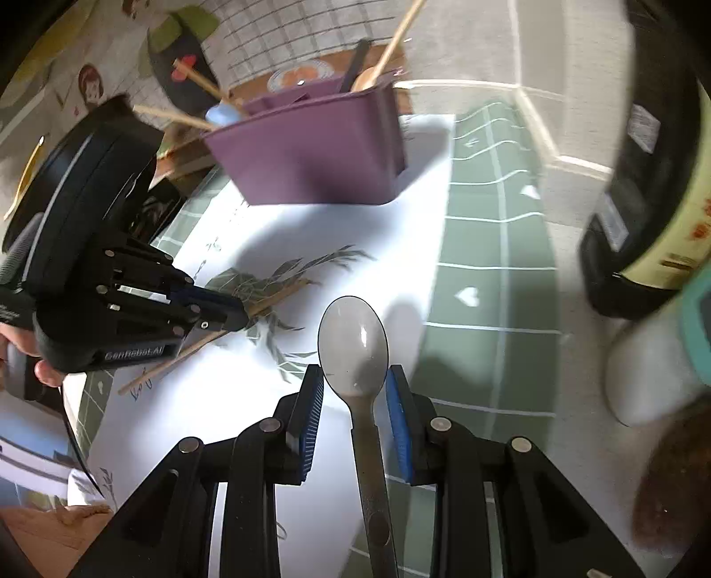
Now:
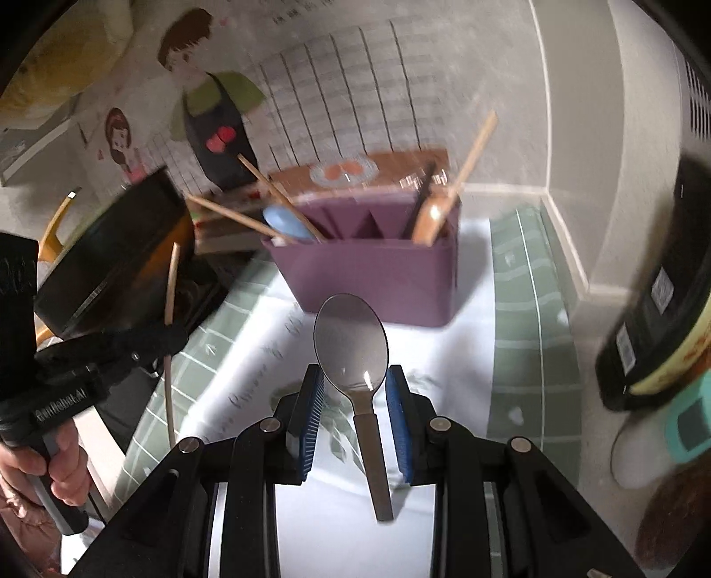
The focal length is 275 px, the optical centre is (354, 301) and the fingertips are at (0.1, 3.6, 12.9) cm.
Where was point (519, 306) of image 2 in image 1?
[478, 183]
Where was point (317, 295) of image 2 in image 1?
[255, 181]
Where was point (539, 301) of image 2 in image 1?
[503, 178]
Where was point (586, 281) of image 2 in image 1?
[556, 151]
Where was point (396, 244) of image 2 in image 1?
[316, 100]
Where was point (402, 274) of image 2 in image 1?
[327, 137]
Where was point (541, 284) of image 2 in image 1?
[506, 162]
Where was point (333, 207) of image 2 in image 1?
[273, 97]
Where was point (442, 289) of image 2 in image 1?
[374, 149]
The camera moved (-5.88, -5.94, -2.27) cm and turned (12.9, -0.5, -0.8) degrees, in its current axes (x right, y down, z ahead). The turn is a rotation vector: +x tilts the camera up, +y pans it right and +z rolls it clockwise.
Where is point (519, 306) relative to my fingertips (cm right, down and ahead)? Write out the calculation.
In image 1: (478, 183)
Lens distortion: too large to triangulate
Depth ≈ 25.0 cm
Right of the camera ≈ 17.2 cm
Down from the camera ≈ 0.5 cm
Offset = (right, down, depth) - fingertips = (17.2, 0.5, 25.0) - (0.1, 3.6, 12.9) = (17.1, -3.1, 12.1) cm
Would closing now pinch that exact spot? no
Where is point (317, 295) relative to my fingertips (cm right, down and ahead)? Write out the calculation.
In image 1: (255, 181)
Lens distortion: too large to triangulate
Depth ≈ 29.6 cm
Right of the camera = (x - centre x) * depth / focal length = (317 - 354) * 29.6 / 275 = -4.0 cm
Down from the camera = (y - centre y) * depth / focal length = (295 - 301) * 29.6 / 275 = -0.6 cm
Offset = (right, down, depth) - fingertips = (-4.0, -0.6, 29.6) - (0.1, 3.6, 12.9) = (-4.1, -4.2, 16.7) cm
Would closing now pinch that exact spot? no
